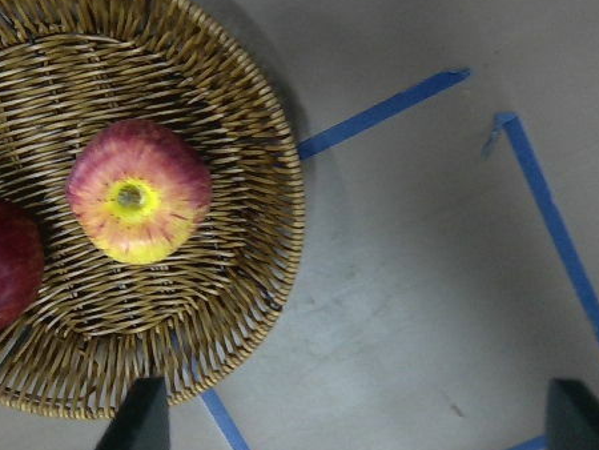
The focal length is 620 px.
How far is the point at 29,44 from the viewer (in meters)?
0.322

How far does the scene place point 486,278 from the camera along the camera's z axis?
368 mm

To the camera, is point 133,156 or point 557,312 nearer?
point 133,156

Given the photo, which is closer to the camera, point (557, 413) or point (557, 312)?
point (557, 413)

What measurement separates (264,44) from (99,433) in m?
0.261

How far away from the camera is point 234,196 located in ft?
1.140

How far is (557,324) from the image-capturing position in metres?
0.375

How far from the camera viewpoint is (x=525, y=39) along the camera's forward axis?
329 mm

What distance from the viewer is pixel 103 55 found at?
32.5cm

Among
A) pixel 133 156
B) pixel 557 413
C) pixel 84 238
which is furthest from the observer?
pixel 84 238

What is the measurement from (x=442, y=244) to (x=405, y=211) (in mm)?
30

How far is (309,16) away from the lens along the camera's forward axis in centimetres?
32.6

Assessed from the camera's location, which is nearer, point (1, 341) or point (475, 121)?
point (475, 121)

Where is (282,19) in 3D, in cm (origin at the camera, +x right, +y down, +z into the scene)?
(-0.9, -11.1, 32.6)

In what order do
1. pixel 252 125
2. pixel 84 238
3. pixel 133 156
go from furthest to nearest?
pixel 84 238, pixel 252 125, pixel 133 156

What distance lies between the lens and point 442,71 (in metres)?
0.334

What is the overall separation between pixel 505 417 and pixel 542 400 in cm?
2.5

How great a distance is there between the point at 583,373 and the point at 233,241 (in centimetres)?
22.9

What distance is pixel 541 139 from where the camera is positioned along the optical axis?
0.344 m

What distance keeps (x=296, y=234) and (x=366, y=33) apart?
115 millimetres

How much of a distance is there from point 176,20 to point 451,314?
0.754 ft

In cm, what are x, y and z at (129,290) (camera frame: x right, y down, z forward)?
(-10.0, 3.9, 36.6)

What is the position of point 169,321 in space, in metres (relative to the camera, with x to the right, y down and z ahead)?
(-0.078, 0.058, 0.375)
